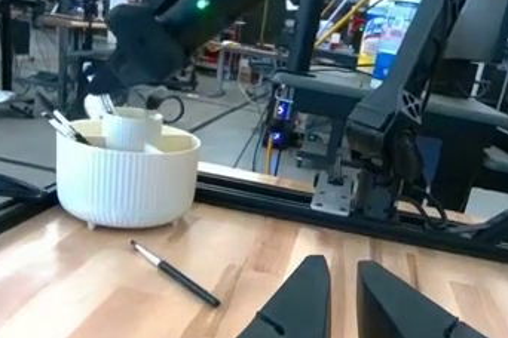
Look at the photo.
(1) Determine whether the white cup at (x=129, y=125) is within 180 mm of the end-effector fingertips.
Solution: no
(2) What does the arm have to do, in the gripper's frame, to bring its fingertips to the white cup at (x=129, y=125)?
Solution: 191 mm left / 45 mm down / 392 mm forward
